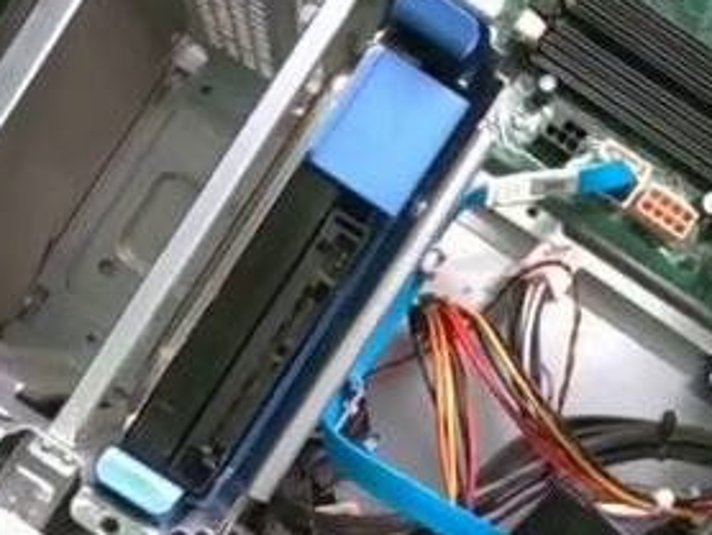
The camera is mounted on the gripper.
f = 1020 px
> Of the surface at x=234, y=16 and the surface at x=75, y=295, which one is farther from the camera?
surface at x=75, y=295
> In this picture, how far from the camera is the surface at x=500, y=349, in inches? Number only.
11.1
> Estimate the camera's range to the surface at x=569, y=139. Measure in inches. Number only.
13.1
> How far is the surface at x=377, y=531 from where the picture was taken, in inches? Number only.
10.8
